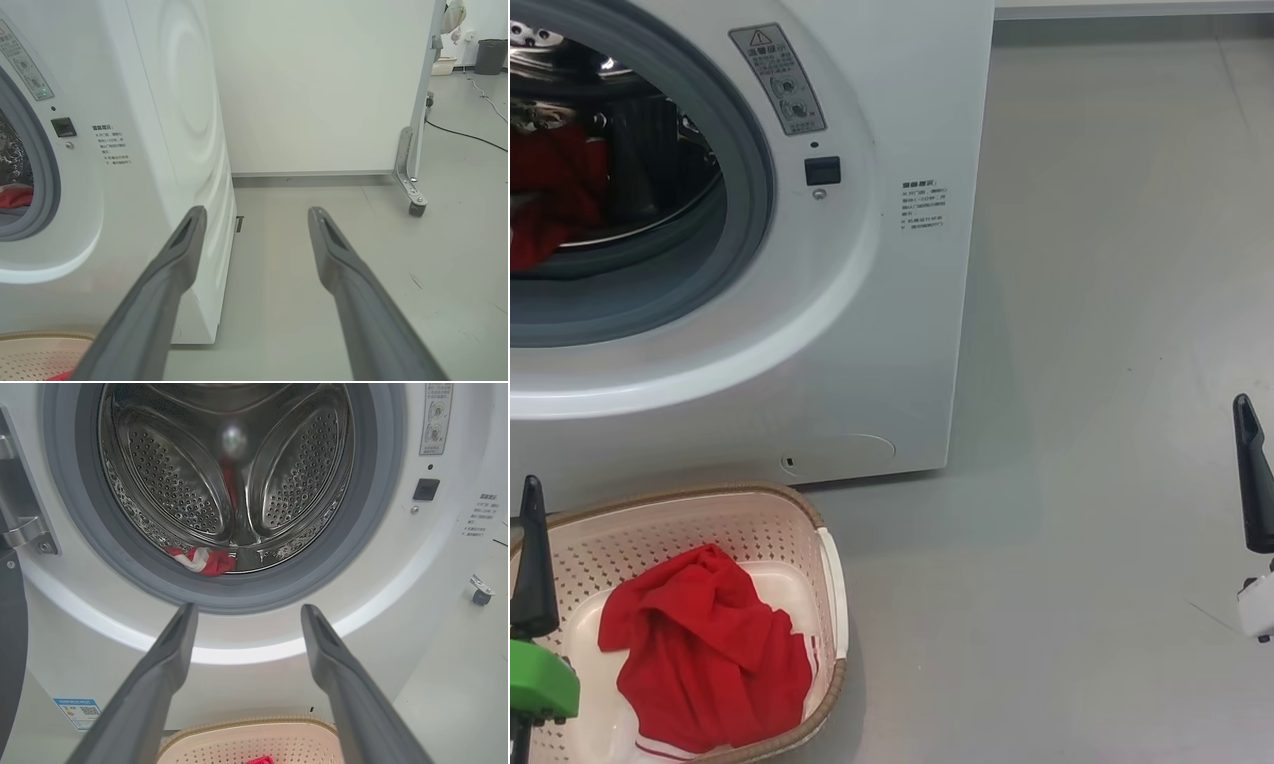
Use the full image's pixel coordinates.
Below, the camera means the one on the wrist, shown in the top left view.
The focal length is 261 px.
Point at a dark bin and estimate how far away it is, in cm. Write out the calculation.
Position in the image: (493, 55)
Opposite edges: (477, 54), (505, 58)
Span in pixels = √((505 − 477)² + (58 − 54)²) = 28 px
True span ≈ 22.5 cm
Depth = focal length × true span ÷ span in pixels = 261 × 22.5 ÷ 28 = 209.7 cm
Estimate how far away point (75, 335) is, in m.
0.40
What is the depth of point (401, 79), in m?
0.72
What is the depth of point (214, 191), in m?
0.55
